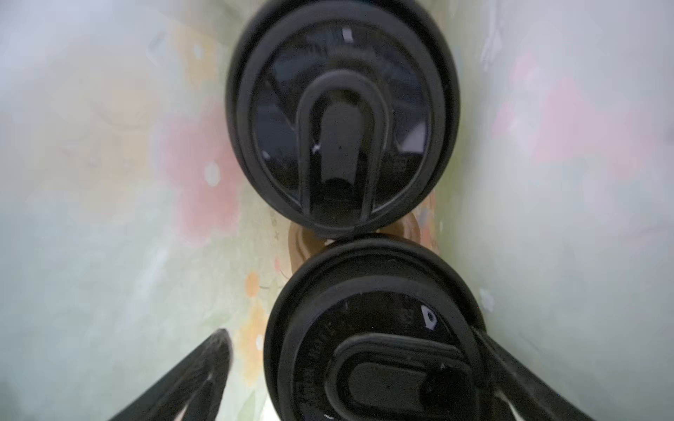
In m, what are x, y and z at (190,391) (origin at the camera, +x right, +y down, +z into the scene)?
(-0.044, 0.048, 0.066)

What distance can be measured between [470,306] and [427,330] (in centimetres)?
3.2

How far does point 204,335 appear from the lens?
0.625 feet

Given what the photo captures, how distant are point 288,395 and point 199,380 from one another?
0.030 m

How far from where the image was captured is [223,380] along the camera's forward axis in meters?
0.093

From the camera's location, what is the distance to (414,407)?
0.081 metres

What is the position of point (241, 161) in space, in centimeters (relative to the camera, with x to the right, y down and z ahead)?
(-4.5, -1.8, 10.1)

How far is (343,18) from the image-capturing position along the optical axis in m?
0.076

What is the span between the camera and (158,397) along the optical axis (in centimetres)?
5.9

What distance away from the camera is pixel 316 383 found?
8.3 centimetres

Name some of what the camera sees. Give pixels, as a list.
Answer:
- brown pulp carrier (303,244)

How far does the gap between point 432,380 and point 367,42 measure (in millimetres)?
109

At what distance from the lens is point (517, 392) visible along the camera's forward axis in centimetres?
7.1

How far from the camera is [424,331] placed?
0.267ft

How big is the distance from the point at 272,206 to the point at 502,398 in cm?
10.6
